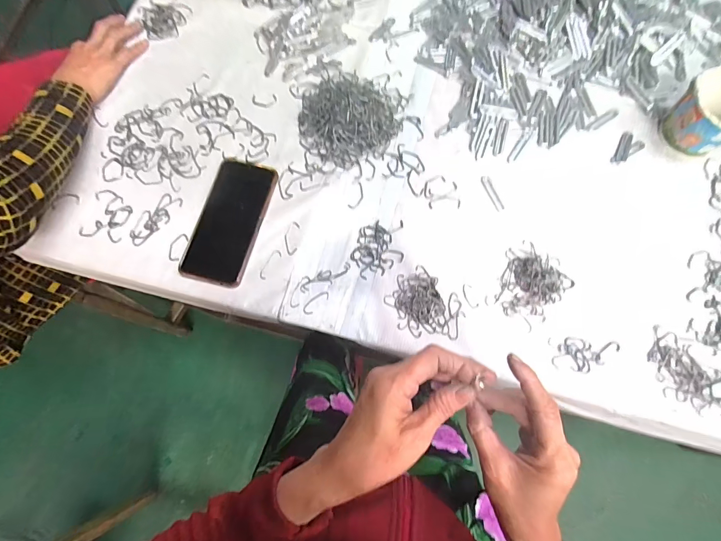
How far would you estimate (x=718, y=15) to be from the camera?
1.930 ft

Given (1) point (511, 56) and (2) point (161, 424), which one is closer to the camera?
(1) point (511, 56)

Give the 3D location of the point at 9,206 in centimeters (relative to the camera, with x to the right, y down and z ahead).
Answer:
(-36.3, -6.5, 40.2)

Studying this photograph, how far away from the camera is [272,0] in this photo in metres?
0.606

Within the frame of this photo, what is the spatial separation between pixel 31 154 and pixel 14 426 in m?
1.221

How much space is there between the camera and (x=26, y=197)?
41.8 cm

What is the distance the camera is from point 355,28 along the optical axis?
58.4 cm

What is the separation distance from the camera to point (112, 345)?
1.251 m

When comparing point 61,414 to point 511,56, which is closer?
point 511,56

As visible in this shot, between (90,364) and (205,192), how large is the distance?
1.082 m

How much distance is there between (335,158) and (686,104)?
474mm

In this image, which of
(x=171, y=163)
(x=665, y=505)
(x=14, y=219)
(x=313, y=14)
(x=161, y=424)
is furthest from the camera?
(x=665, y=505)

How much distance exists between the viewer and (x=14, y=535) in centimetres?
111.3

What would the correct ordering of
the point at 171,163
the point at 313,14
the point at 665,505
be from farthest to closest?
1. the point at 665,505
2. the point at 313,14
3. the point at 171,163

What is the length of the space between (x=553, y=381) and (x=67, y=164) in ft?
2.131

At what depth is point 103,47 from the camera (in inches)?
22.03

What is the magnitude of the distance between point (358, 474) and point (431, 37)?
0.608 meters

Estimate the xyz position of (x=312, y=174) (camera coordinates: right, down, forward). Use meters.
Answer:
(-0.066, -0.131, 0.517)

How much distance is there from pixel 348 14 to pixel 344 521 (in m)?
0.685

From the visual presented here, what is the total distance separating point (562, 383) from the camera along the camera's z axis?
0.437 meters

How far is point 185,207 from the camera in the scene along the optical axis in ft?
1.649

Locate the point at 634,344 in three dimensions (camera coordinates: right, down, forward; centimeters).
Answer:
(34.0, 9.1, 44.4)

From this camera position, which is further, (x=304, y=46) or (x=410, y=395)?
(x=304, y=46)
